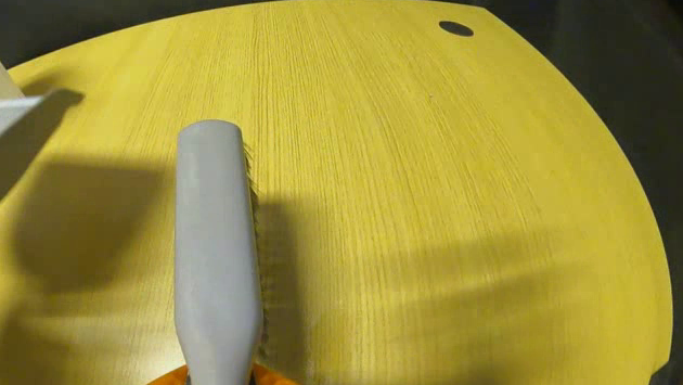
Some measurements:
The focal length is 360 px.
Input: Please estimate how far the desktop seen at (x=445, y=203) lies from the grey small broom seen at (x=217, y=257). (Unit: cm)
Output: The Euclidean distance from the desktop seen at (x=445, y=203) to the grey small broom seen at (x=217, y=257) measures 16cm.
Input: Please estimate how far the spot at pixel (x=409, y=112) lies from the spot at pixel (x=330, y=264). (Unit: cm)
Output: The Euclidean distance from the spot at pixel (x=409, y=112) to the spot at pixel (x=330, y=264) measures 16cm.
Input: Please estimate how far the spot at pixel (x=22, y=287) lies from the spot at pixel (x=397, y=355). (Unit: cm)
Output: The Euclidean distance from the spot at pixel (x=22, y=287) to the spot at pixel (x=397, y=355) measures 25cm.
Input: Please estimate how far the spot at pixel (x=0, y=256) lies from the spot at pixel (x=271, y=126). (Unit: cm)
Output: The Euclidean distance from the spot at pixel (x=0, y=256) to the spot at pixel (x=271, y=126) measures 25cm.
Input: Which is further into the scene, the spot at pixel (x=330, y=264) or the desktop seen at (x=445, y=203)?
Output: Comparing how far the spot at pixel (x=330, y=264) and the desktop seen at (x=445, y=203) are from the camera, the farther is the desktop seen at (x=445, y=203).
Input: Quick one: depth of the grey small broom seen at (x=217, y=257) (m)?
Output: The distance from the camera to the grey small broom seen at (x=217, y=257) is 0.11m.
